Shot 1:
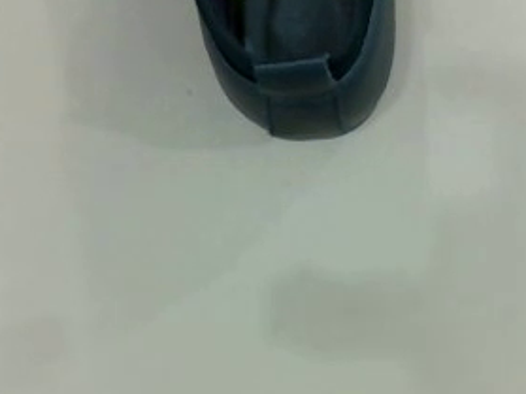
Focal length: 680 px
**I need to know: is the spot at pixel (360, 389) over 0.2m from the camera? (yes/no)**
Yes.

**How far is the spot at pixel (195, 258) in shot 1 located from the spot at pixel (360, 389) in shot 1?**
0.102m.

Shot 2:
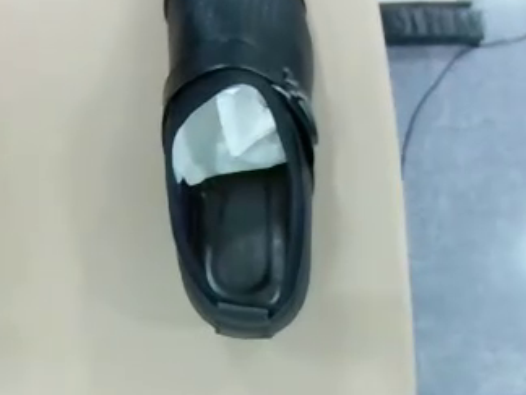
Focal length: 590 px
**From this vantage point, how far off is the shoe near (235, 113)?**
0.284m.

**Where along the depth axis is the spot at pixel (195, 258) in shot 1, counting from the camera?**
0.325m.

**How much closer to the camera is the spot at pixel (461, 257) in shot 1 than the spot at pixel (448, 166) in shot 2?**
0.952m.

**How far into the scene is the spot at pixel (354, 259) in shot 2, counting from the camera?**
0.360m.

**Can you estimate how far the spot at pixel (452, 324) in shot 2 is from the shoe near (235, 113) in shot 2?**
1.080m.

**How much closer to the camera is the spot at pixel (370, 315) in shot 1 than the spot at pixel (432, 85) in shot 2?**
0.959m.

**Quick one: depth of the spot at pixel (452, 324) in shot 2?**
1.226m.

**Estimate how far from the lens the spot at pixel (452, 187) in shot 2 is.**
1.255m.

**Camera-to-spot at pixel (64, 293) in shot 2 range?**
0.364m.

